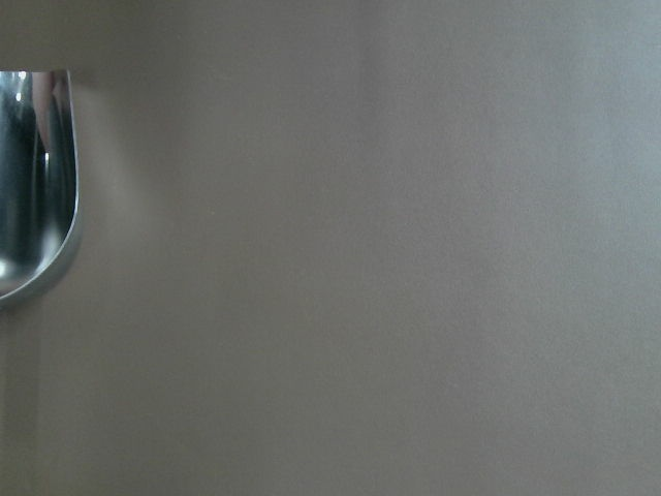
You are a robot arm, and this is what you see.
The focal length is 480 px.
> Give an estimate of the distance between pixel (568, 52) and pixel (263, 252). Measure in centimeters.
I get 22.5 cm.
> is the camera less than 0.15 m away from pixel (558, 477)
No
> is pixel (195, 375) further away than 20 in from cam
No
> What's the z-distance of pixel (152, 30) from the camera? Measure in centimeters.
Pixel (152, 30) sits about 29.3 cm away.
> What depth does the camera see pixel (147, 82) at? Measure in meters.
Looks like 0.289 m.
